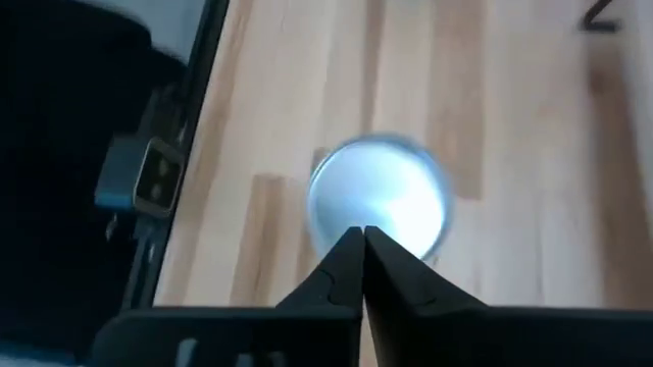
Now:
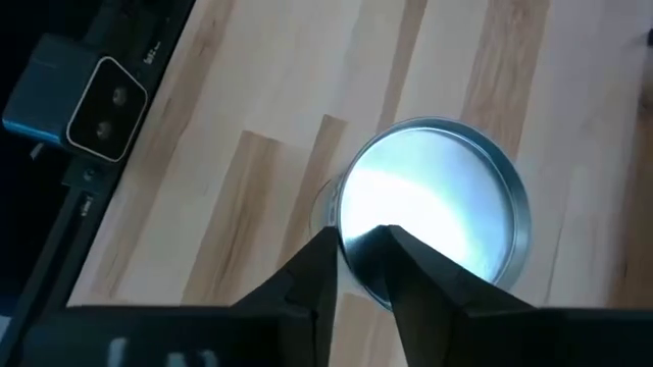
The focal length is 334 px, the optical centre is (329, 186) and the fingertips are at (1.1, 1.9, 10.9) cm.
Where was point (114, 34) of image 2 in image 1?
[156, 124]
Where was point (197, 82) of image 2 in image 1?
[216, 144]
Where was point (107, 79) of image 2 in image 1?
[155, 154]
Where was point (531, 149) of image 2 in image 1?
[494, 142]
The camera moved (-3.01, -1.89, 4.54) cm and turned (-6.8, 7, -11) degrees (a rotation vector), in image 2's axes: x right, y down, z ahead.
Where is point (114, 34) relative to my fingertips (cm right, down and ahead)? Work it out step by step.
Match in image 1: (156, 124)
Lens distortion: small
Corrected for the turn = (156, 124) rotated by (6.8, -7, 11) degrees = (114, 35)
Parallax in y = 35 - 34 = 1 px, too small to triangulate
Estimated depth ≈ 15.9 cm
Right of the camera ≈ -10.4 cm
Down from the camera ≈ -7.4 cm
From the fingertips = (right, down, depth) - fingertips = (-10.4, -7.4, 15.9) - (1.1, 1.9, 10.9) = (-11.5, -9.3, 5.0) cm
Is that point where the fingertips would close? no
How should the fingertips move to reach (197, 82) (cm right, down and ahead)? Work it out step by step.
Match in image 1: (216, 144)
Lens distortion: small
Corrected for the turn = (216, 144) rotated by (6.8, -7, 11) degrees = (180, 73)
Parallax in x = 180 - 197 = -17 px
Pixels from centre = 180 - 329 = -149 px
Depth = (focal length · move right - pixels from centre · move ahead) / parallax = (334 · (-3.01) - (-149) · 4.54) / (-17) = (-1005.34 - (-676.46)) / (-17) = -328.88 / (-17) = 19.3 cm
Right of the camera = (x - centre x) · depth / focal length = (197 - 329) · 19.3 / 334 = -7.6 cm
Down from the camera = (y - centre y) · depth / focal length = (82 - 186) · 19.3 / 334 = -6.0 cm
From the fingertips = (right, down, depth) - fingertips = (-7.6, -6.0, 19.3) - (1.1, 1.9, 10.9) = (-8.7, -7.9, 8.4) cm
Is that point where the fingertips would close? no
